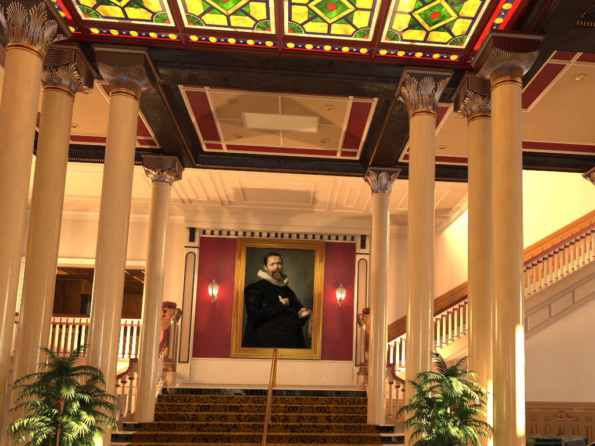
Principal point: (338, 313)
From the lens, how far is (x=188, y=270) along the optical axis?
1419 centimetres

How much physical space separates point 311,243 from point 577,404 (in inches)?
320

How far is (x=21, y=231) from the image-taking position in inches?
215

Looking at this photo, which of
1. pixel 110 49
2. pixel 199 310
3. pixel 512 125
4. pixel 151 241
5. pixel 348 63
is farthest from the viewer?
pixel 199 310

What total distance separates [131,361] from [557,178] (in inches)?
534

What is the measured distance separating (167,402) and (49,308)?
163 inches

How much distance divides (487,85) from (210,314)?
9787 mm

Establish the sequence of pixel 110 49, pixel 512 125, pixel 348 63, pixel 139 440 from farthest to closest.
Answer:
pixel 139 440 > pixel 348 63 > pixel 110 49 > pixel 512 125

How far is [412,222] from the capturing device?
21.8 ft

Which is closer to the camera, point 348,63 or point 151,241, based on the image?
point 348,63

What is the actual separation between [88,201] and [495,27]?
1124 cm

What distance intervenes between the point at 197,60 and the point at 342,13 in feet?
6.82

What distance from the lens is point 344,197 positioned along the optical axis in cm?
1281

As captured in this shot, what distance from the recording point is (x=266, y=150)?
32.6 ft

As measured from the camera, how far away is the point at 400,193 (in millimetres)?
12496

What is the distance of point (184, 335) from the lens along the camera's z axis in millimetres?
13972

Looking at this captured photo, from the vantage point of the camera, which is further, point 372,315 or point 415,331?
point 372,315

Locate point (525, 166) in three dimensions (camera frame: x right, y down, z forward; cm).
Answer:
(364, -286, 988)

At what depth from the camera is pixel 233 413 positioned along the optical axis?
9415mm

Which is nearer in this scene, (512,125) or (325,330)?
(512,125)

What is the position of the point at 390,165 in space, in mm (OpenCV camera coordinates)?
(996, -2865, 9791)

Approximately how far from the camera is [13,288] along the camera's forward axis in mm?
5359

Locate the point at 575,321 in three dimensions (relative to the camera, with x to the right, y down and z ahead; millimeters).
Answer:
(5397, 192, 11437)
